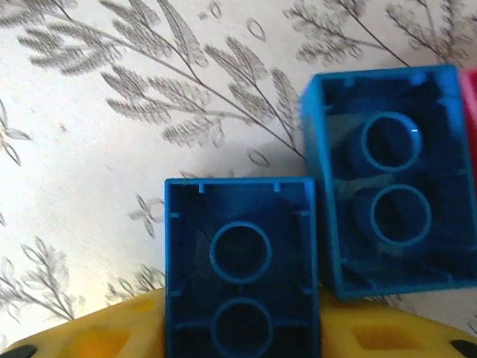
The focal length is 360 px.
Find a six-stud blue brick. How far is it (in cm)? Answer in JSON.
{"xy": [243, 317], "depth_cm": 7.7}
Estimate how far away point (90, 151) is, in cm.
9.9
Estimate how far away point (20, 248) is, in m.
0.096
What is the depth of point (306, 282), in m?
0.077
